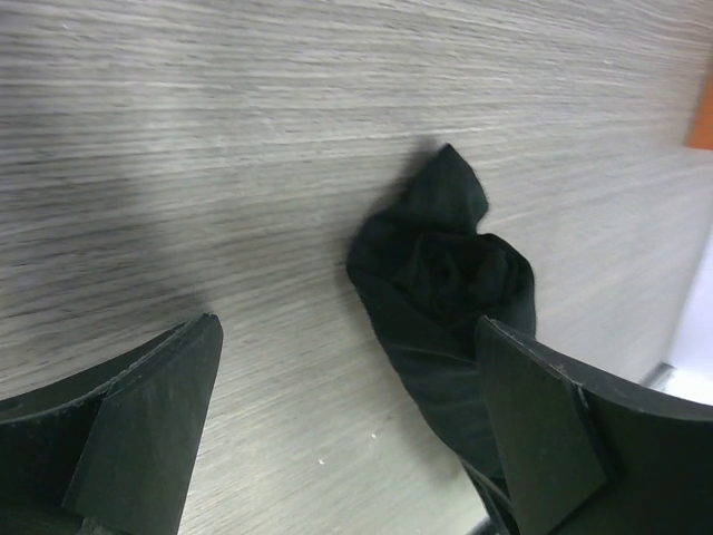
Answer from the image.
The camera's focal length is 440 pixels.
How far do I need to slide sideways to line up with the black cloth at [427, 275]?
Right: 3.2 cm
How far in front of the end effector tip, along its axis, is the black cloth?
3.0 cm
